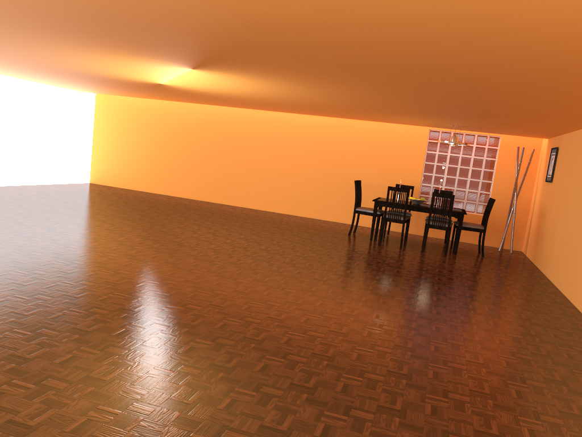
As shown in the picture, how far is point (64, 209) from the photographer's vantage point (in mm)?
6591

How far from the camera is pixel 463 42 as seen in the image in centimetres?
243

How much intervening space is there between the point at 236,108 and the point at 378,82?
210 inches

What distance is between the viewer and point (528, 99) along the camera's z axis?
154 inches

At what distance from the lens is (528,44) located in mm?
2317

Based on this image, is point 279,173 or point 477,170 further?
point 279,173

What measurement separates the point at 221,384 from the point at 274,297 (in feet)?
4.92

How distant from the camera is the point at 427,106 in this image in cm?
514

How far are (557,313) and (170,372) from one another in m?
3.48

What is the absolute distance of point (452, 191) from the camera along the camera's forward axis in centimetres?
758

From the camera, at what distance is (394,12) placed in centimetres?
209

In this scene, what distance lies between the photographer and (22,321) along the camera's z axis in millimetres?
2770

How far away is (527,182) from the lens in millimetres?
7723

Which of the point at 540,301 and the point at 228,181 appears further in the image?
the point at 228,181

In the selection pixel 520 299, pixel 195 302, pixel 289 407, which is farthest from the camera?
pixel 520 299

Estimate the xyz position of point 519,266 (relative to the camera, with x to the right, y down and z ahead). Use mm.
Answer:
(2942, 612, 6499)

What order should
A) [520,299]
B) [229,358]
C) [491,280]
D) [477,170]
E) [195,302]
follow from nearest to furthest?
1. [229,358]
2. [195,302]
3. [520,299]
4. [491,280]
5. [477,170]

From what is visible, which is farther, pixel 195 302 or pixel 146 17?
pixel 195 302

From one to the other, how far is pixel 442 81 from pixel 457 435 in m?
2.41

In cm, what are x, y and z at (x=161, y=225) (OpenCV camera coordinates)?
(-162, 8, 629)

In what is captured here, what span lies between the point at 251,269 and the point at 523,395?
8.33 ft

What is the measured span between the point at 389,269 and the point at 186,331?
2.88 meters

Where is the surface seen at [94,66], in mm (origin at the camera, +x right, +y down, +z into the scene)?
(-2023, -1562, 5177)
